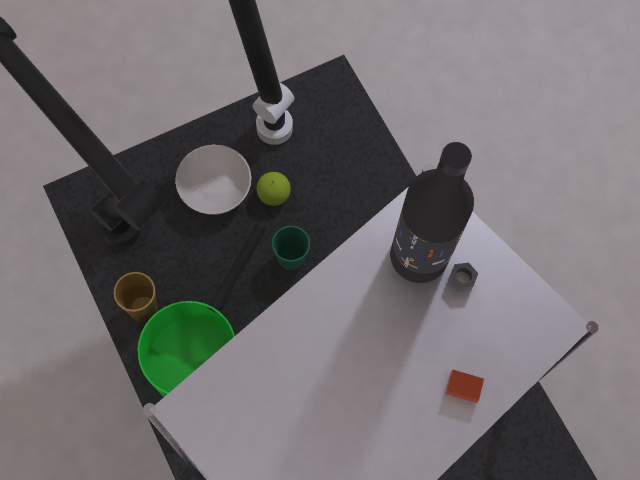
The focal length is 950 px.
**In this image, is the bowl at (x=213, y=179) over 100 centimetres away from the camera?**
yep

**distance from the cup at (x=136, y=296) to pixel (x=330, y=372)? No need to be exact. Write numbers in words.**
sixty-eight centimetres

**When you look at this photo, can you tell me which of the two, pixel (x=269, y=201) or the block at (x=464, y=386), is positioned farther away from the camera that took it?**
pixel (x=269, y=201)

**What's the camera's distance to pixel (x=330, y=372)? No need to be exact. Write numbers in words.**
one hundred seventeen centimetres

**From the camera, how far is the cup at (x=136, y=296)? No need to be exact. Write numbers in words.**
one hundred seventy-five centimetres

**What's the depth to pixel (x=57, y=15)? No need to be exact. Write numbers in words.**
two hundred eighty-four centimetres

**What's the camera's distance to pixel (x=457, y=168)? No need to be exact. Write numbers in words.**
ninety-four centimetres

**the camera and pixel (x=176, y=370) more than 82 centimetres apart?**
yep

